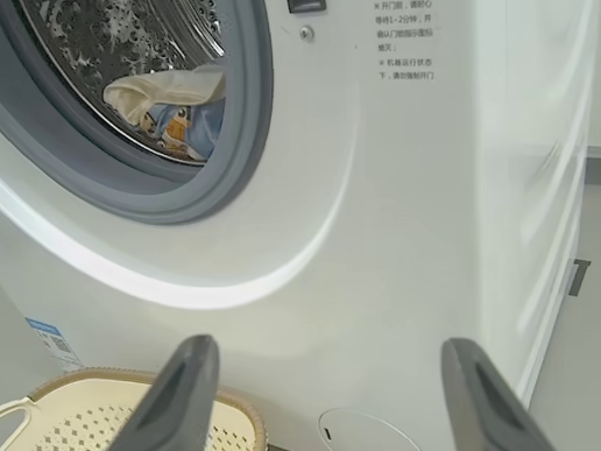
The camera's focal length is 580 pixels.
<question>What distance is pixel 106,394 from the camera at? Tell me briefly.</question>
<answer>The depth of pixel 106,394 is 56.2 cm.</answer>
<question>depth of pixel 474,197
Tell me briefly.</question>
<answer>Pixel 474,197 appears at a camera distance of 30.3 cm.</answer>
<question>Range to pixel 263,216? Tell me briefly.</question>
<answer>Pixel 263,216 appears at a camera distance of 40.5 cm.</answer>
